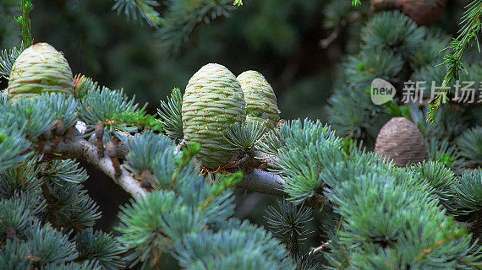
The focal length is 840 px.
- How long is the immature cedar cone at [211, 111] physically?
- 2.7in
- Tell me the width of the immature cedar cone at [211, 111] in the real world.
- 1.6in
- Find the distance between the immature cedar cone at [211, 111] and the camera.
- 21.7in
